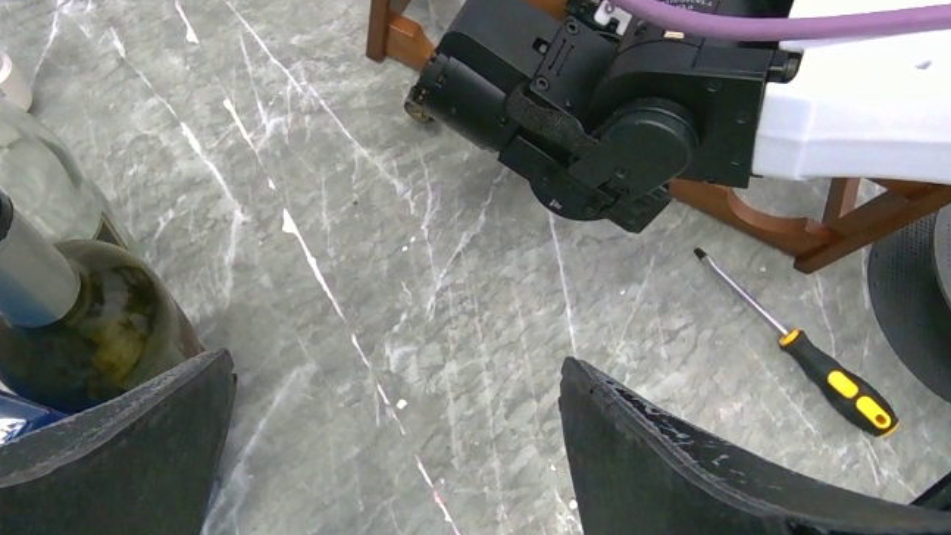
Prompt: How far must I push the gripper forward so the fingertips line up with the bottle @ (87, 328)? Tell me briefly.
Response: About 2.3 inches, forward only.

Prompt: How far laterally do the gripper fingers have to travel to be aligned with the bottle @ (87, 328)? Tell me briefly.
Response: Should be 4.8 inches to the left.

